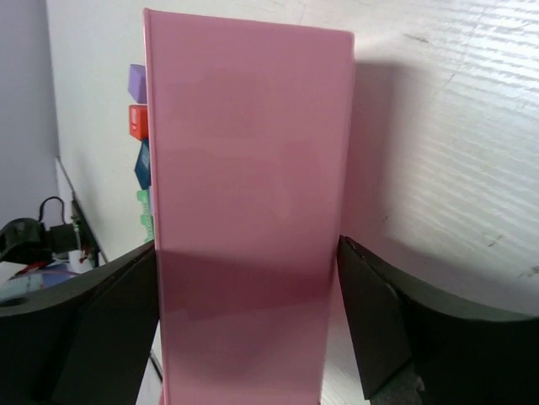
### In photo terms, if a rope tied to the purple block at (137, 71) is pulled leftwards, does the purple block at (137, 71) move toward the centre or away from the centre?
away from the centre

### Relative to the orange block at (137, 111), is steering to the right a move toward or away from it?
away from

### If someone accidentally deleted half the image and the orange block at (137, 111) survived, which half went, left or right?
right

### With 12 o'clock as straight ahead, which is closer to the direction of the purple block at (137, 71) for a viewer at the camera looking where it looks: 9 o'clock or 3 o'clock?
9 o'clock

